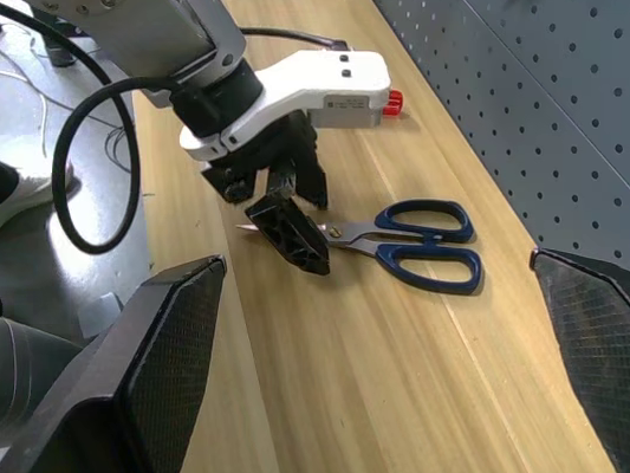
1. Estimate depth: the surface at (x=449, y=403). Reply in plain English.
The camera's distance to the surface at (x=449, y=403) comes out to 27.3cm.
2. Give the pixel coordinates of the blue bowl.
I'd need a view that shows the blue bowl, and this one doesn't.
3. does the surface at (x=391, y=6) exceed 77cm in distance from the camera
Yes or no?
no
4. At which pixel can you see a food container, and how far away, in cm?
This image doesn't seem to have a food container in it.
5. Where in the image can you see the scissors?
(x=413, y=240)
